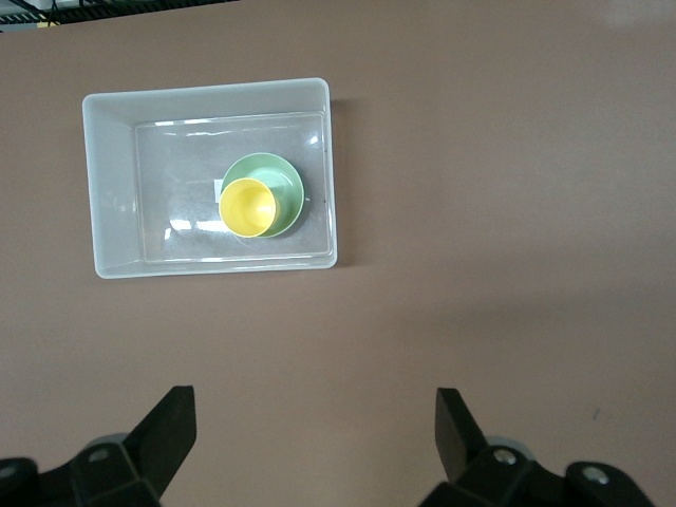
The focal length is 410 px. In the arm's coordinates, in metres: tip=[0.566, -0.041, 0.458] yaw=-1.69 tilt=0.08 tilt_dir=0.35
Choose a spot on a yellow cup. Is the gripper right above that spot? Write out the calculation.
Yellow cup: pixel (247, 205)
Spot straight below the gripper: (347, 295)
Offset right in the picture ≈ -0.125 m
Offset up in the picture ≈ 0.129 m
Picture right, in the arm's axes = (cos(yaw), sin(yaw)) = (cos(-1.69), sin(-1.69)) = (-0.119, -0.993)
Picture up, in the arm's axes = (-sin(yaw), cos(yaw)) = (0.993, -0.119)
Move = offset right · picture right + offset up · picture up = -0.125 · (-0.119, -0.993) + 0.129 · (0.993, -0.119) = (0.143, 0.109) m
Goal = tip + move = (0.566, -0.041) + (0.143, 0.109) = (0.709, 0.068) m
Distance to move = √(0.143² + 0.109²) = 0.180 m
Lined up (within 0.02 m)? 0.180 ≥ 0.02, so no
